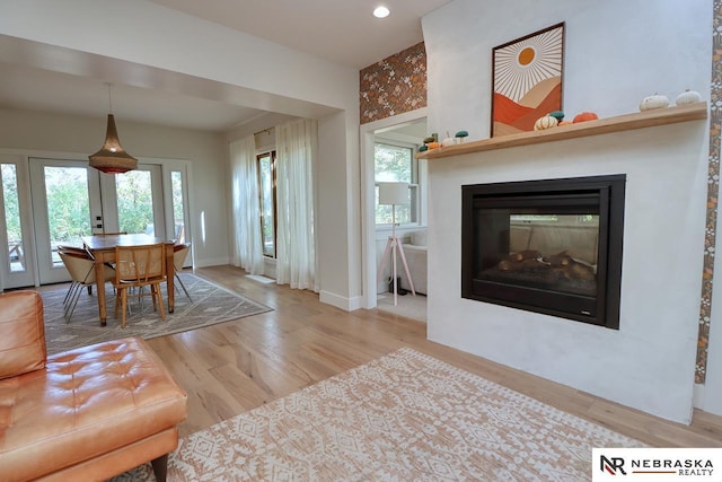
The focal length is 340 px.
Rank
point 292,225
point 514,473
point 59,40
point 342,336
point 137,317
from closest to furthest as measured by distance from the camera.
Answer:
point 514,473, point 59,40, point 342,336, point 137,317, point 292,225

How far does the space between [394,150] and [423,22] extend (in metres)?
2.59

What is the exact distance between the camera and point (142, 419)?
4.43ft

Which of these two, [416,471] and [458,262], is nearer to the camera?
[416,471]

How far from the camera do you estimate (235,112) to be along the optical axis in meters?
5.62

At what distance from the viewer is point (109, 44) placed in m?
2.43

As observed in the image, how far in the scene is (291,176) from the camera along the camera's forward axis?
5.07 metres

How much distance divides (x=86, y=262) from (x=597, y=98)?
4.85 metres

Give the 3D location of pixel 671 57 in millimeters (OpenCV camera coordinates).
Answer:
(1651, -977, 1832)

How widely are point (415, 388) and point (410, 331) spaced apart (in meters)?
1.10

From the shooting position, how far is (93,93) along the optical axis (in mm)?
4469

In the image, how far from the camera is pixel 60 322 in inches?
147

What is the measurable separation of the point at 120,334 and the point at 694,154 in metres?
4.57

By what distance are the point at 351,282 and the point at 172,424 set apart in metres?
2.75

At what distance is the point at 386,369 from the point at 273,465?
3.64 feet

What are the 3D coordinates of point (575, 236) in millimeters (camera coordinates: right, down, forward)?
(1412, -30, 2266)

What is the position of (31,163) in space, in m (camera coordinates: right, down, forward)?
(-5.12, -1.21, 5.36)

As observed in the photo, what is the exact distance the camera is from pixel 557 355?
2.31m

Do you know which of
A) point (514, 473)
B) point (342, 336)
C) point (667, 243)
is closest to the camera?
point (514, 473)

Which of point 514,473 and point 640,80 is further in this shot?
point 640,80

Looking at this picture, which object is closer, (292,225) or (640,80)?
(640,80)

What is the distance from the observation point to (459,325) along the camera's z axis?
2869 millimetres

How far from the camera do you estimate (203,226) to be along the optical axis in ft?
23.2
